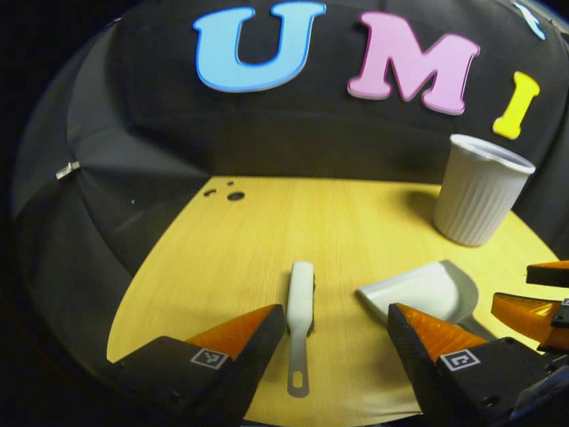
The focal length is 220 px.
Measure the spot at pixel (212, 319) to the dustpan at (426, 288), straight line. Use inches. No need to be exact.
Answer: 14
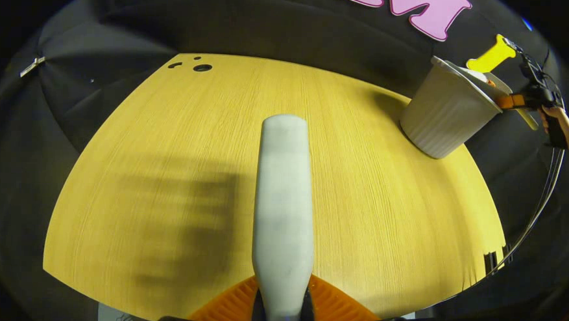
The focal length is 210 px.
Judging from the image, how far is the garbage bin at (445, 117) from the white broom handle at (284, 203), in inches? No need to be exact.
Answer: 18
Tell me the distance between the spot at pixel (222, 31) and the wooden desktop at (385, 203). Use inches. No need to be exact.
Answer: 26
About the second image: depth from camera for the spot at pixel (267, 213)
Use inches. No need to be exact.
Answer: 4
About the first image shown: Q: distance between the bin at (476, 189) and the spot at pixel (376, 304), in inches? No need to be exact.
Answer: 13
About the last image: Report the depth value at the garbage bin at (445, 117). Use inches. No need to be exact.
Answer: 14
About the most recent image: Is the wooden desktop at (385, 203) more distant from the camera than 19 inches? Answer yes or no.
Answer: no
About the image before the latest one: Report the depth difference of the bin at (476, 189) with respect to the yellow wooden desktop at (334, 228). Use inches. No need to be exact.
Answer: -7
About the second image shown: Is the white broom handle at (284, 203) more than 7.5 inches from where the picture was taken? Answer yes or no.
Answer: no
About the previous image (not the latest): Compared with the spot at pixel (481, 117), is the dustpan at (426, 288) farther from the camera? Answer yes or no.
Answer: no
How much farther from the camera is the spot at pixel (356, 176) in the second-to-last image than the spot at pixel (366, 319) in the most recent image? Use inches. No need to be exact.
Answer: 23
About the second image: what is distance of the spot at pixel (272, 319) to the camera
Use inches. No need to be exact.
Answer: 3
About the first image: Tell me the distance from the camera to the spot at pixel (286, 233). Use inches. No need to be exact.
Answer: 19
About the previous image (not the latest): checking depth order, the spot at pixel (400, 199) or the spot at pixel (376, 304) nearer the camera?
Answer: spot at pixel (376, 304)
